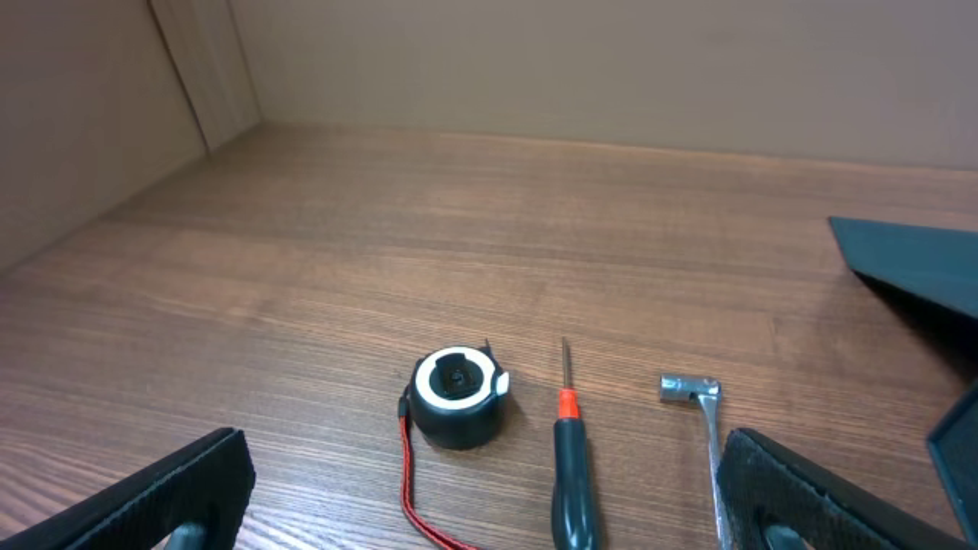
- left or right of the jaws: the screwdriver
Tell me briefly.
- Right for the screwdriver.
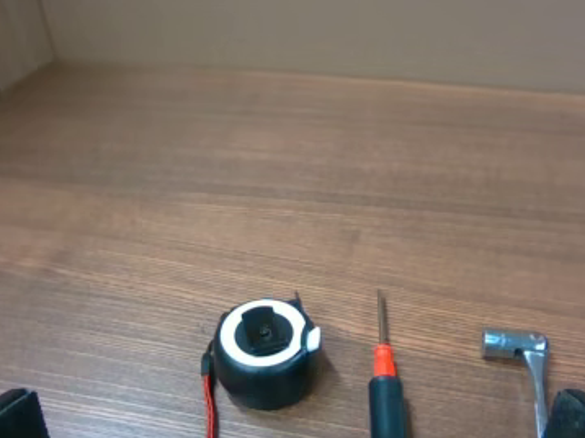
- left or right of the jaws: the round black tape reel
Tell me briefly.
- Left for the round black tape reel.
